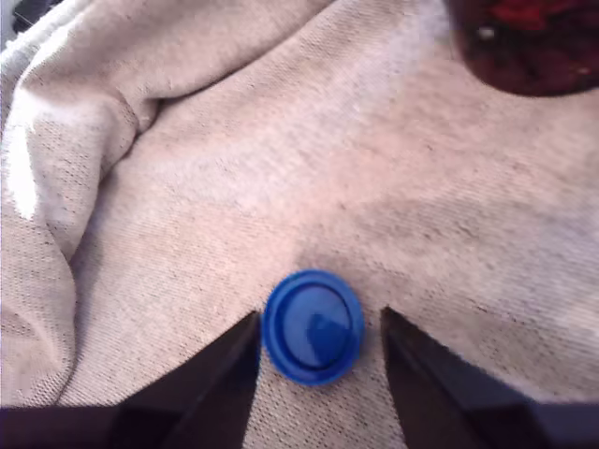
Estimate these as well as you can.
nearer to lens (the surface at [96, 200] / the blue coffee capsule near [313, 326]): The blue coffee capsule near [313, 326]
depth to the surface at [513, 398]: 3.1 inches
the surface at [426, 363] camera distance: 3.7 inches
